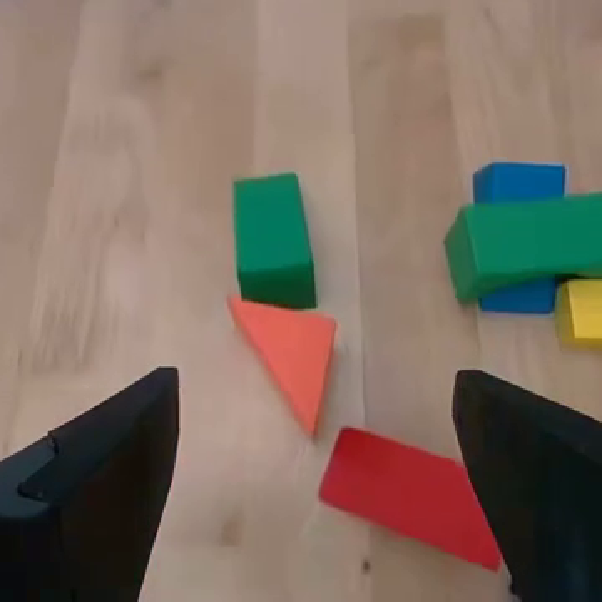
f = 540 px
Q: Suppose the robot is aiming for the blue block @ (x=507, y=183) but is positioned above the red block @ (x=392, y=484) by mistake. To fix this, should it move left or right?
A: right
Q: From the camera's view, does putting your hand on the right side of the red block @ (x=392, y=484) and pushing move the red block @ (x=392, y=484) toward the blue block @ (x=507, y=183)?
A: no
